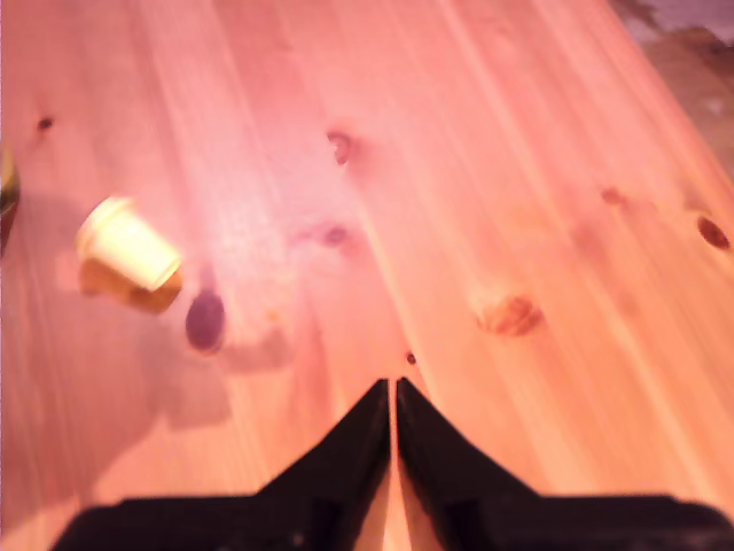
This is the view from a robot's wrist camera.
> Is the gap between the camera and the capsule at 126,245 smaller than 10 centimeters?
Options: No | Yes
No
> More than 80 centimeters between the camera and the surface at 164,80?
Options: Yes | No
No
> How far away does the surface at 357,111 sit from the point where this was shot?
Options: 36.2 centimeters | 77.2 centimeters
36.2 centimeters
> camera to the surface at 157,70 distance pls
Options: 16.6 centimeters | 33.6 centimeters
33.6 centimeters
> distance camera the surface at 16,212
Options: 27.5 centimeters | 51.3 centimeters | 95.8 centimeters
27.5 centimeters
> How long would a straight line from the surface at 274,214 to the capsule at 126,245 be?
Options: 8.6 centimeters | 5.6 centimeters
8.6 centimeters
